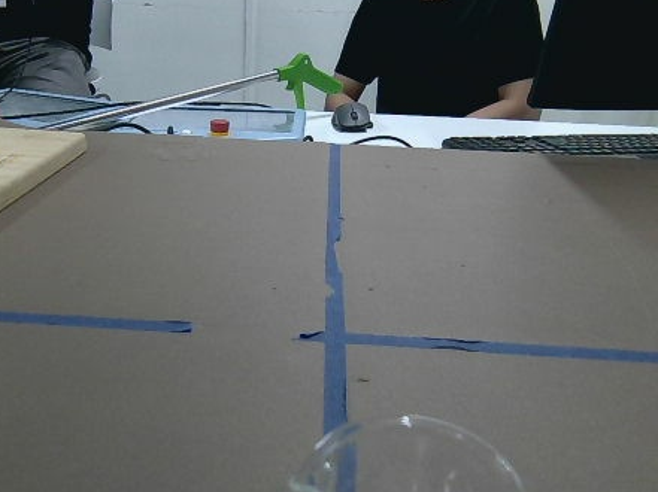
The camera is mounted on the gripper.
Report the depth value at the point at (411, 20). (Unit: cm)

170.4 cm

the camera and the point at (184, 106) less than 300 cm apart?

Yes

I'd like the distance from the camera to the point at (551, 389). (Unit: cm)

31.6 cm

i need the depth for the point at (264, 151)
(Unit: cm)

67.6 cm

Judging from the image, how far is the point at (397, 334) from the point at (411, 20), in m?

1.484 m

